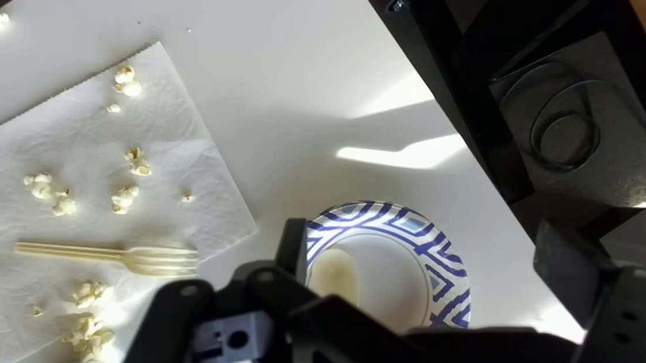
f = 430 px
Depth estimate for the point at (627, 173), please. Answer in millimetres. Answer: 1045
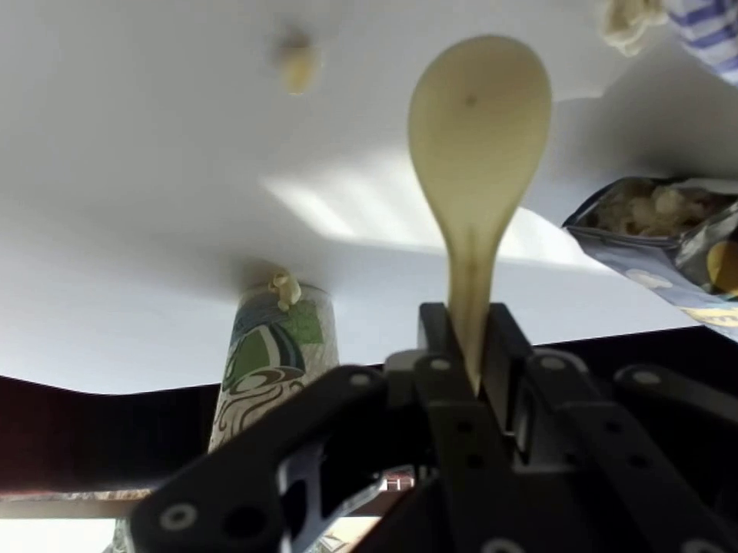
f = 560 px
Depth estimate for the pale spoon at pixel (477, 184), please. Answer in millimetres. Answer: 144
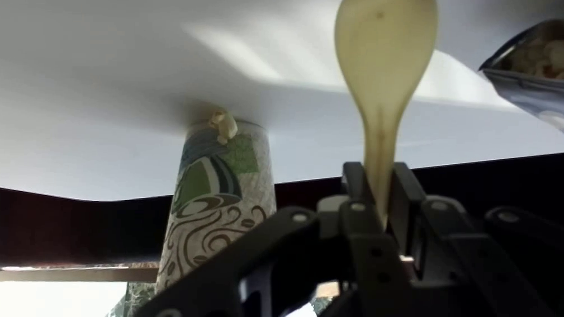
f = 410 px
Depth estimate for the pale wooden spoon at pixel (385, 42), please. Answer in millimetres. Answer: 136
